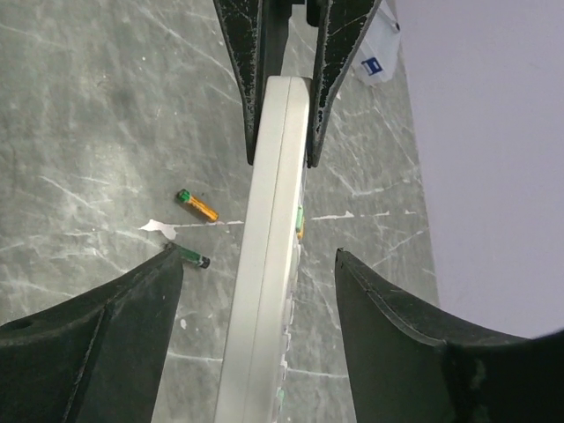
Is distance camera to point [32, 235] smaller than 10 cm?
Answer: No.
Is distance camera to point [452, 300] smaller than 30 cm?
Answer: No.
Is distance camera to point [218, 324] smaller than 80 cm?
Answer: Yes.
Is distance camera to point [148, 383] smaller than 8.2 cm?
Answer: No.
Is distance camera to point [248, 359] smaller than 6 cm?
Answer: No.
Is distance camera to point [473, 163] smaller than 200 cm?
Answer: Yes.
